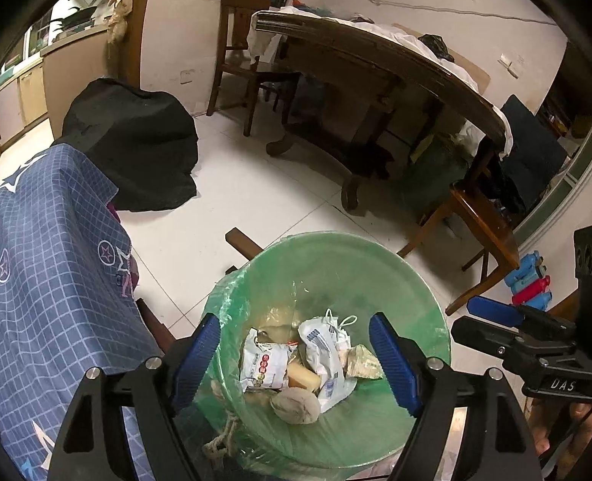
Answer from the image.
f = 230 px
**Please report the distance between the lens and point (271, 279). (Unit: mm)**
244 mm

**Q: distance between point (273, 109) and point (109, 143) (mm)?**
1298 mm

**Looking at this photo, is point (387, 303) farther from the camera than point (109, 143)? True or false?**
false

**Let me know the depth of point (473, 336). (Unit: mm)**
106 mm

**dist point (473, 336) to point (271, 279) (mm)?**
196 mm

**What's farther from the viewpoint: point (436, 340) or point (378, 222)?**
point (378, 222)

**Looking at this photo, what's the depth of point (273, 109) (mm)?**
1615 mm

